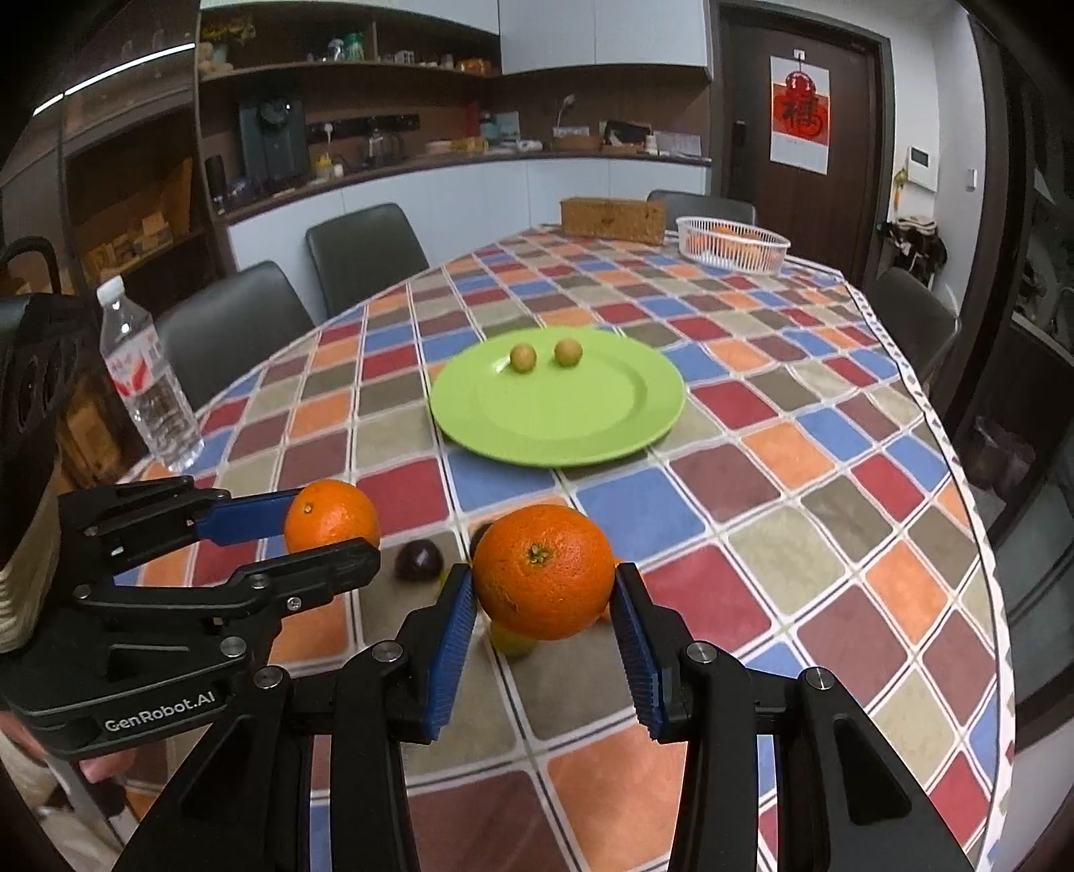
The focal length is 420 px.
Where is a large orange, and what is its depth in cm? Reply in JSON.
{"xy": [542, 564], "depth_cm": 10.5}
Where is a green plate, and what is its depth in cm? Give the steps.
Pixel: (598, 410)
Opposite edges: (430, 397), (684, 397)
Apparent size = 684 − 430 = 254 px
Physical size ≈ 21.8 cm
Distance from the camera = focal length × physical size ÷ apparent size = 420 × 21.8 ÷ 254 = 36.0 cm
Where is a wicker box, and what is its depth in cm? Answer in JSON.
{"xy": [587, 216], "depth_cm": 89.0}
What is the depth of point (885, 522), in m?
0.240
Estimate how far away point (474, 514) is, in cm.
27.4
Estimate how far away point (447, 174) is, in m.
1.304
